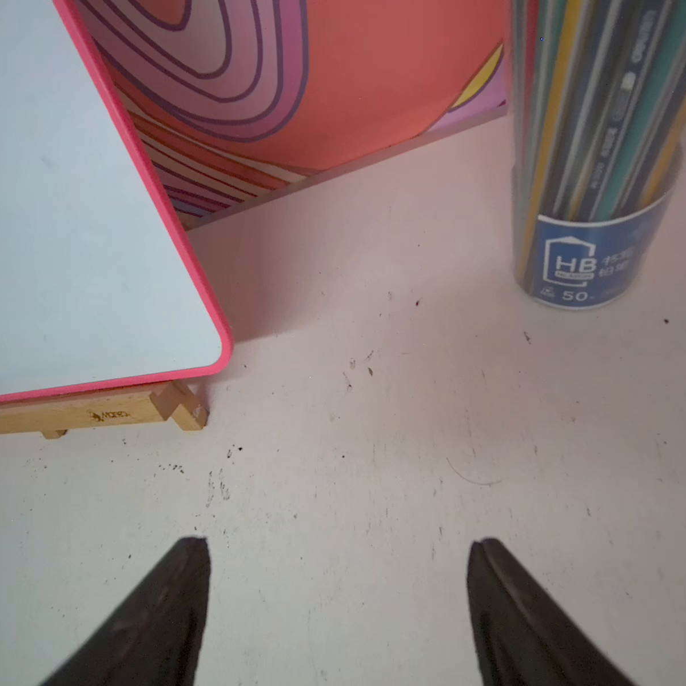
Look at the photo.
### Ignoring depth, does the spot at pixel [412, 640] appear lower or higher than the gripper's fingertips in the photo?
lower

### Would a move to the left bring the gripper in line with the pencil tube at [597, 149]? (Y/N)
N

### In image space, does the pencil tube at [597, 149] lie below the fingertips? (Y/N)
N

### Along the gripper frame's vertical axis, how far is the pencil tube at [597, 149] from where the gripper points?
up by 84 mm

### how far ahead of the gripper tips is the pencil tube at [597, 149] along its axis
approx. 95 mm

